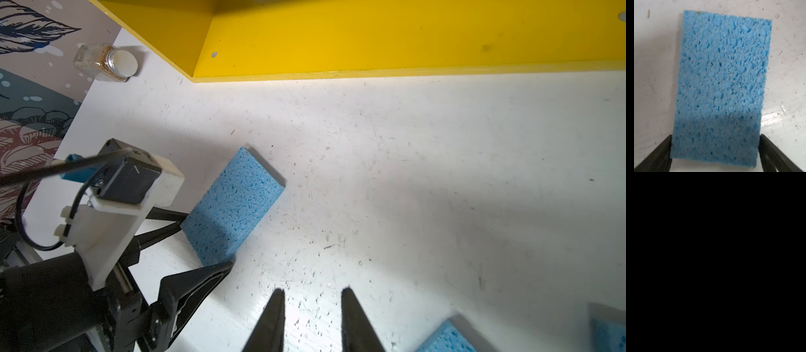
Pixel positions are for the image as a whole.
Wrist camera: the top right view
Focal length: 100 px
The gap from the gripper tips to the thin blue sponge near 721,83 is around 2 inches.
